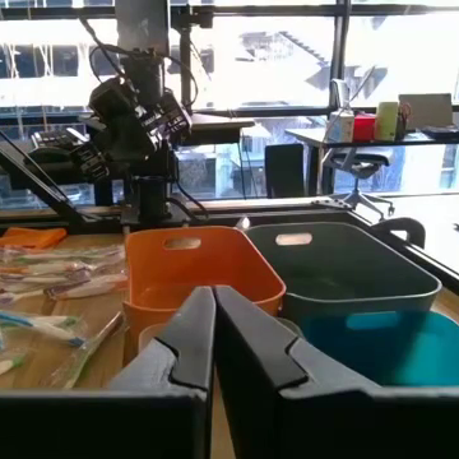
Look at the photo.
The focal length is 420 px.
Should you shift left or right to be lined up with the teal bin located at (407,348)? right
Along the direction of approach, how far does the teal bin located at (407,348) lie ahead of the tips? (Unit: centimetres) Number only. 20.4
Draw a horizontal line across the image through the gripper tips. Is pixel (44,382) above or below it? below
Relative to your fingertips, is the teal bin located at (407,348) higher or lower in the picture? lower
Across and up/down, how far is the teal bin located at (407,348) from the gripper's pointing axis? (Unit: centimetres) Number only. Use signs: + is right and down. [18.8, 16.7]
